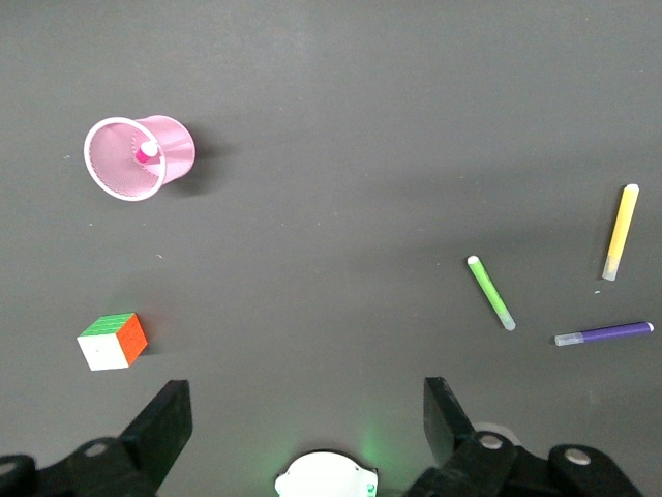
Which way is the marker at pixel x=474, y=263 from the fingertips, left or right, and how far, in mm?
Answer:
Around 201 mm right.
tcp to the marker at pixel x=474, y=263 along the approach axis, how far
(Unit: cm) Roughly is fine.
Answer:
Approximately 39 cm.
